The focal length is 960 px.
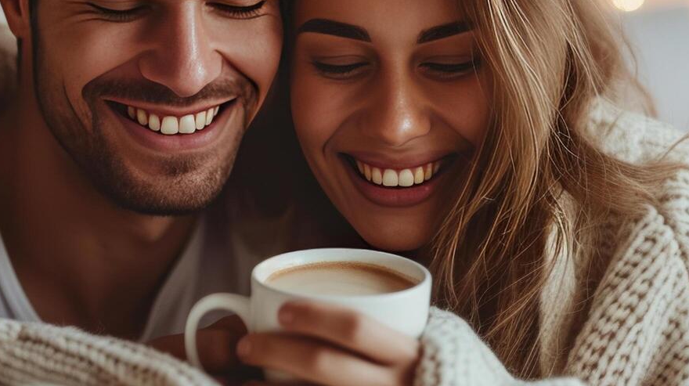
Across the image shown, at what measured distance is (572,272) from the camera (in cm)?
103

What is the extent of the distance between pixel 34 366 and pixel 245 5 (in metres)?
0.47

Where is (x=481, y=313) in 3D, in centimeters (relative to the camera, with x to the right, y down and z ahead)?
(16, 14, 111)

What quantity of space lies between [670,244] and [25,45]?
0.83 meters

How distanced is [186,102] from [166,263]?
33 cm

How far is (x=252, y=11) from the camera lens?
110 cm

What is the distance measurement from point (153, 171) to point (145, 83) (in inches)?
4.5

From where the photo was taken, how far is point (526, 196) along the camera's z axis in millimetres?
1060

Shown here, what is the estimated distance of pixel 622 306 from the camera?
95cm

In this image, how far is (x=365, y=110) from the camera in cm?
107

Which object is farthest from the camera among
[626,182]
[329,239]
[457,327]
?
[329,239]

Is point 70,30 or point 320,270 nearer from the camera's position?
point 320,270

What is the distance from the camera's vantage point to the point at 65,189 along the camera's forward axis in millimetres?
1288

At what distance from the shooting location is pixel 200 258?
134cm

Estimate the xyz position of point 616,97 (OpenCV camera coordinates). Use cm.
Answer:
(37, -13, 126)

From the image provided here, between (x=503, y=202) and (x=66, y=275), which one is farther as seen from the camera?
(x=66, y=275)

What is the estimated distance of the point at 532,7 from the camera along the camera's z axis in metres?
1.04

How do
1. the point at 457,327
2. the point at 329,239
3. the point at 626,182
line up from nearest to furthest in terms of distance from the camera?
the point at 457,327 < the point at 626,182 < the point at 329,239

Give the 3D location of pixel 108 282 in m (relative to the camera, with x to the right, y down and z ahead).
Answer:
(-0.32, 0.12, 1.32)

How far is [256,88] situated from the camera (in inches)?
45.3

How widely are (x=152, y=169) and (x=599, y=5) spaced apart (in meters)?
0.59

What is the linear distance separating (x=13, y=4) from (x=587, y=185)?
2.44 feet

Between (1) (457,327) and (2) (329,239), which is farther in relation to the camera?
(2) (329,239)
